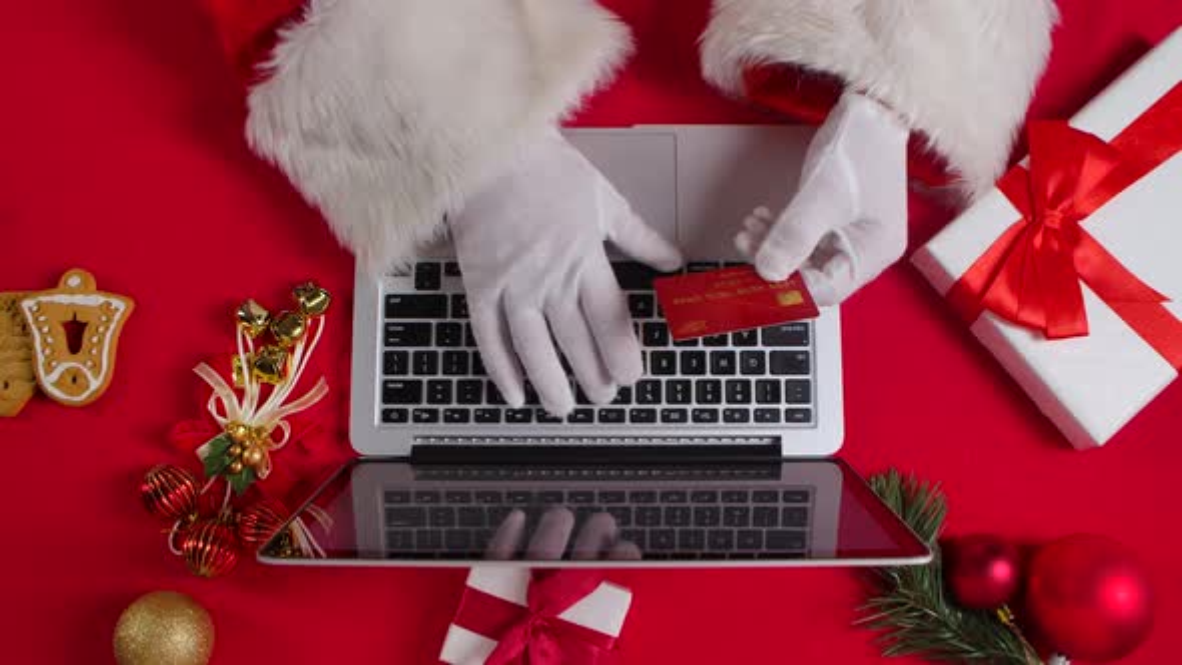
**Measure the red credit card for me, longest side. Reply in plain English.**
Around 8.5 cm long.

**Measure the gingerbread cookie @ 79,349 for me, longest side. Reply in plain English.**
Around 8.7 cm long.

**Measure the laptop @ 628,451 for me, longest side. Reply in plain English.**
Around 37.7 cm long.

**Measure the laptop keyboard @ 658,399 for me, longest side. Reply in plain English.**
Around 26.4 cm long.

